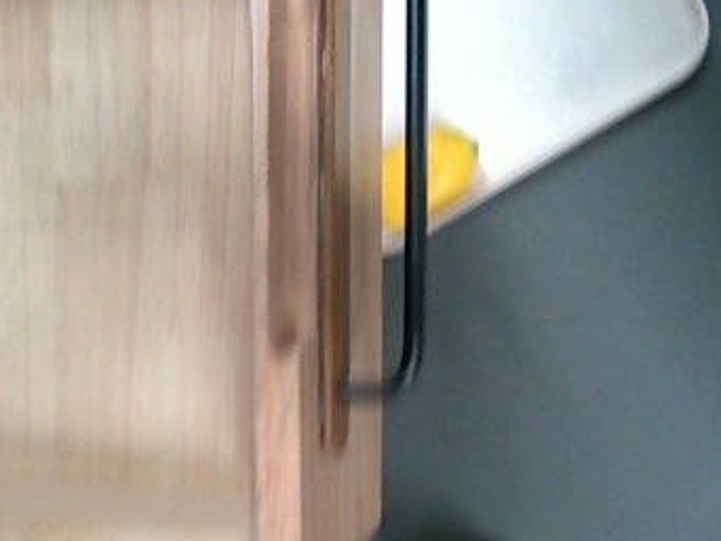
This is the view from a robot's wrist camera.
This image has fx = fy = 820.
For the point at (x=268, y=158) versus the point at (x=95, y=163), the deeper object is the point at (x=95, y=163).
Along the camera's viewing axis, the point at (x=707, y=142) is 0.516m out.
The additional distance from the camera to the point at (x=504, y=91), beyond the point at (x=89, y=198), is 0.193m.
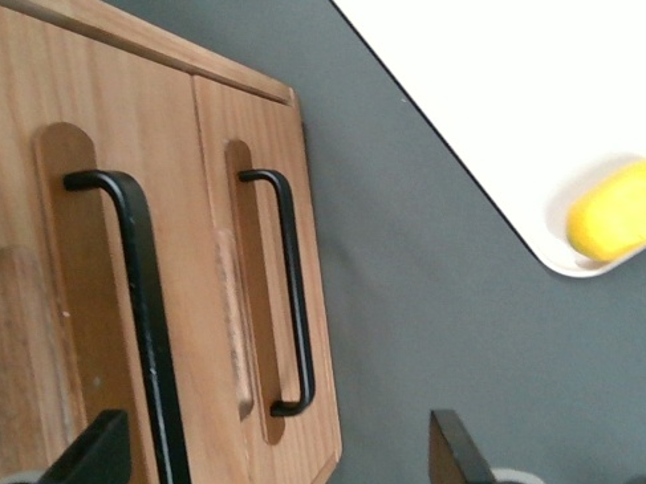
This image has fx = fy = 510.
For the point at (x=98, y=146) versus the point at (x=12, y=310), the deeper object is the point at (x=98, y=146).
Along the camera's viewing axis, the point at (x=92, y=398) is 0.203m out.
